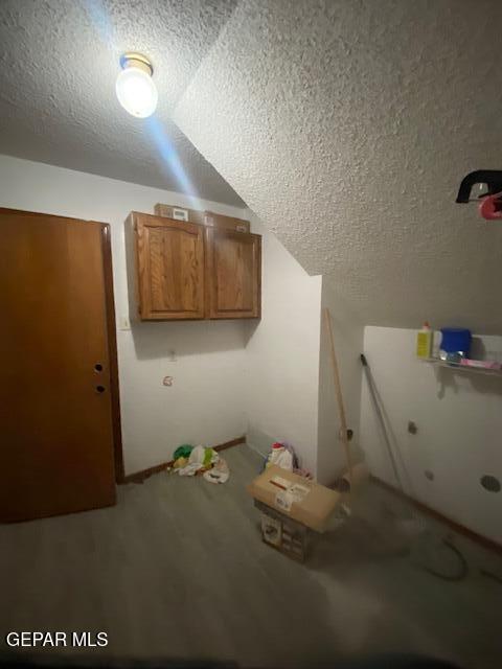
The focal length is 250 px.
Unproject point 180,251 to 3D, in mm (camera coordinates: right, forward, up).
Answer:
(-502, 1759, 591)

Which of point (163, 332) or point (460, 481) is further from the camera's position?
point (163, 332)

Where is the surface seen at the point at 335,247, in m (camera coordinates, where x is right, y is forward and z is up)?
(0.46, 1.36, 0.48)

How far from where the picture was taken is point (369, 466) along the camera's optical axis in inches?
79.0

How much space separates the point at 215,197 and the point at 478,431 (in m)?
2.44

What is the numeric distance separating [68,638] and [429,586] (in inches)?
63.3

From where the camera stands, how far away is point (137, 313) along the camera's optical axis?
1.73 meters

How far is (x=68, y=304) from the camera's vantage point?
1525 millimetres

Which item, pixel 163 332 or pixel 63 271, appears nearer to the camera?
pixel 63 271

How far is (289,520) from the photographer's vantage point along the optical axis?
1.31 metres

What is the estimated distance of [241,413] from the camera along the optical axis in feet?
8.26

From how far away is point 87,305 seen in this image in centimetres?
157

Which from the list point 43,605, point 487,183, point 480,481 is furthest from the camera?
point 480,481

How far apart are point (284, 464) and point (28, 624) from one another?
4.86 feet

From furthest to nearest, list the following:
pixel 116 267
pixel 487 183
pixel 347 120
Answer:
pixel 116 267 > pixel 347 120 > pixel 487 183

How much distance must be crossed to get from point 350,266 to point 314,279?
31 cm

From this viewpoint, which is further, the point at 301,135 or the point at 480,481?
the point at 480,481

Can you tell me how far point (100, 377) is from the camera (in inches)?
64.2

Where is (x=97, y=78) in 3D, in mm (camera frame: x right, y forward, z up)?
(-605, 976, 1010)

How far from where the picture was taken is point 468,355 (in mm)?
1411

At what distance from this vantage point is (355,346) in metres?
1.92

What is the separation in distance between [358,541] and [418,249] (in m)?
1.62

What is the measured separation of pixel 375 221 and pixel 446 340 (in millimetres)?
839
